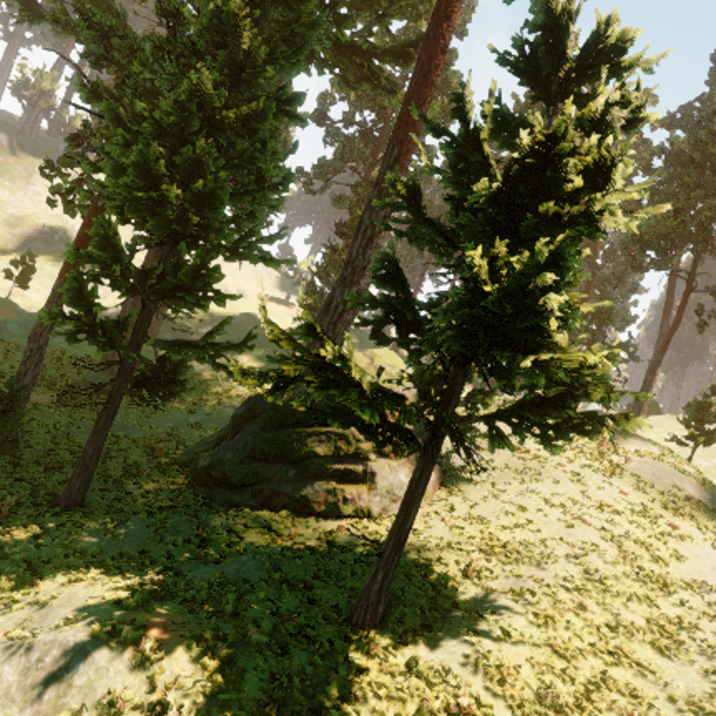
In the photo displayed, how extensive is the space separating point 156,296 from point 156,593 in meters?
9.89

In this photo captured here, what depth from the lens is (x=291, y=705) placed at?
10543mm

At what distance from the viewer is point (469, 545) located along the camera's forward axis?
1762cm

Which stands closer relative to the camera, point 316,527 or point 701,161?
point 316,527

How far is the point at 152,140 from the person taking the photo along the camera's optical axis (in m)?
16.6

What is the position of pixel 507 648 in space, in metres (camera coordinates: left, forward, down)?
(-3.70, 12.58, 7.13)

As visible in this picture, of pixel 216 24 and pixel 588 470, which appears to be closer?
pixel 216 24

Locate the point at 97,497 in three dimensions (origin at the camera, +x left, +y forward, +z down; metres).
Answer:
(9.67, 20.87, 5.28)

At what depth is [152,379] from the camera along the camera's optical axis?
2180cm

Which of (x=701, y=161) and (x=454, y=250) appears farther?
(x=701, y=161)

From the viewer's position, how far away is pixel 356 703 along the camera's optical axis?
34.4 feet

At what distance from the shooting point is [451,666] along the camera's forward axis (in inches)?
476

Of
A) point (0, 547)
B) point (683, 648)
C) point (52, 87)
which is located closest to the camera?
point (683, 648)

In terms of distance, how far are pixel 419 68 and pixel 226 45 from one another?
8211mm

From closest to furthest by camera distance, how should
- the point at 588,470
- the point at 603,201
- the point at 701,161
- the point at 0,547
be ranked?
1. the point at 603,201
2. the point at 0,547
3. the point at 588,470
4. the point at 701,161

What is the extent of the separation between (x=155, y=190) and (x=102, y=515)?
37.0 ft

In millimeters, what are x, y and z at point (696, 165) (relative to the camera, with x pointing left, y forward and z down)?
(-22534, 33541, -12746)

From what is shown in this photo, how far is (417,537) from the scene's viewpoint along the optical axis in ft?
59.9

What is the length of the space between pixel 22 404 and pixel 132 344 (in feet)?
25.0

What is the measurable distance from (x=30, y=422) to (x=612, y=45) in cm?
2748

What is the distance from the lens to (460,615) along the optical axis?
1405 cm

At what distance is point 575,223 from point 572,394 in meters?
4.75

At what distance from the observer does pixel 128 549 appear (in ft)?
56.5
